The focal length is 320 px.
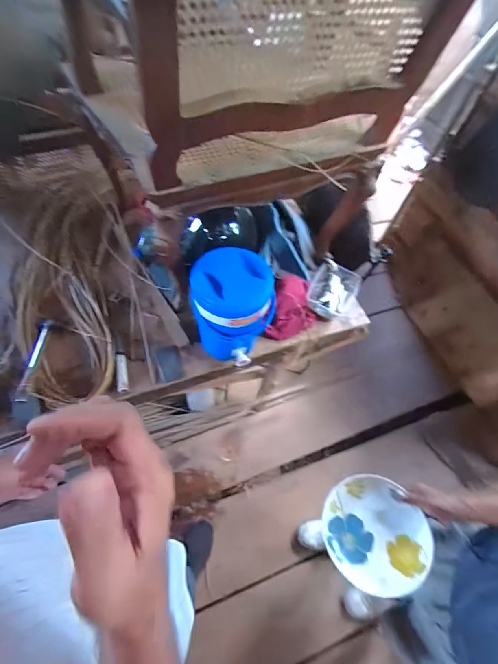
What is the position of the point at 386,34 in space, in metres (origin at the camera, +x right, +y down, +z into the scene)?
(0.214, -0.463, 0.498)

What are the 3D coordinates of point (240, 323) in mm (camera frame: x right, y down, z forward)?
(-18, -17, 664)

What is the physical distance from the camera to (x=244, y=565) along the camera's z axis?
3.749 ft

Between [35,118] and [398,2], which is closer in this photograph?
[398,2]

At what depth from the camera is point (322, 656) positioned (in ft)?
3.554

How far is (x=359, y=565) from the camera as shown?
0.644 metres

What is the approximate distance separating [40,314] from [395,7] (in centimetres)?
96.3

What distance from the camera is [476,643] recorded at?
50.6 centimetres

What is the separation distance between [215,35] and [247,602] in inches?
60.14

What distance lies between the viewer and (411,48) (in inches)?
20.86

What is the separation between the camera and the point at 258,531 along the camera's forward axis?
3.905ft

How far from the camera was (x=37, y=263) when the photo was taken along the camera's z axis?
92.5 cm

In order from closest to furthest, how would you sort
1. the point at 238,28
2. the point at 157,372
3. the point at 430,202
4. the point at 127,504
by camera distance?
the point at 127,504, the point at 238,28, the point at 157,372, the point at 430,202

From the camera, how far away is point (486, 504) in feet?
1.941

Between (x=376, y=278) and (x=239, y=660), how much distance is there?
181.6 cm

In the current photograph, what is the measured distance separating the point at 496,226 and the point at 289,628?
1800 millimetres

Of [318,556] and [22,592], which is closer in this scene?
[22,592]

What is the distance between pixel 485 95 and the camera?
1.266 meters

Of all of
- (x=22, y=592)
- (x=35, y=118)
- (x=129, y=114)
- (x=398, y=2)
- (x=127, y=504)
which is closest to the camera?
(x=127, y=504)

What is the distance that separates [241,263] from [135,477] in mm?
546

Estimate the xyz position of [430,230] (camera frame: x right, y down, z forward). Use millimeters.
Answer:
(990, -554, 1749)

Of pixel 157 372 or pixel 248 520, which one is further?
pixel 248 520

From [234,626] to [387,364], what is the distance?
4.207ft
